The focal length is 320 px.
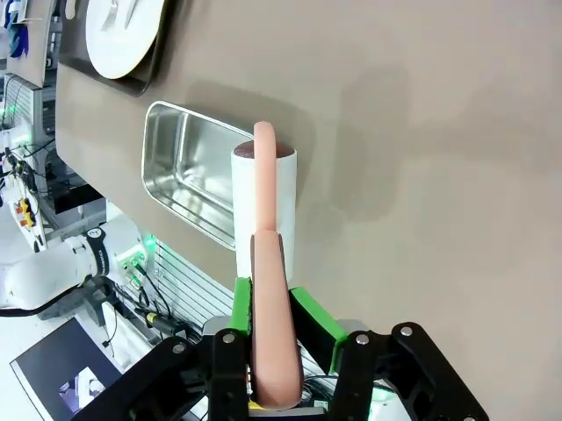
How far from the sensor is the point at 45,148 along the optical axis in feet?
4.412

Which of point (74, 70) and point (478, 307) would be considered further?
point (74, 70)

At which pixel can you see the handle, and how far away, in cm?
(266, 262), 14.8 cm

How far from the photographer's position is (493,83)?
0.205 m

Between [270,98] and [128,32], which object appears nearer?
[270,98]

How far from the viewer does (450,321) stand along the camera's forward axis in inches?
11.22

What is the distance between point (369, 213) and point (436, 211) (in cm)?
6.6

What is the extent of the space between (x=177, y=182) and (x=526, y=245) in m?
0.413

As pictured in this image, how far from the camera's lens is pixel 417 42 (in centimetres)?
22.7

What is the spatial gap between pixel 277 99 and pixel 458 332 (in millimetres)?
309

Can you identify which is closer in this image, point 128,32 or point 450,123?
point 450,123

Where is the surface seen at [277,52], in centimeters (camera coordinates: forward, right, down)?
(29.8, -0.5, -16.7)

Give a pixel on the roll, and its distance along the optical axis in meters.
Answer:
(262,197), 0.172 meters

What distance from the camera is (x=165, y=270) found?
2.566ft

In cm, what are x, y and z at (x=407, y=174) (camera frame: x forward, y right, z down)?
(27.0, 11.2, -3.7)

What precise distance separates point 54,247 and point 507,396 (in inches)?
34.98

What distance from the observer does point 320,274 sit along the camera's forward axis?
0.352 metres

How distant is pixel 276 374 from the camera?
0.319 feet

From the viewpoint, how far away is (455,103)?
0.229m
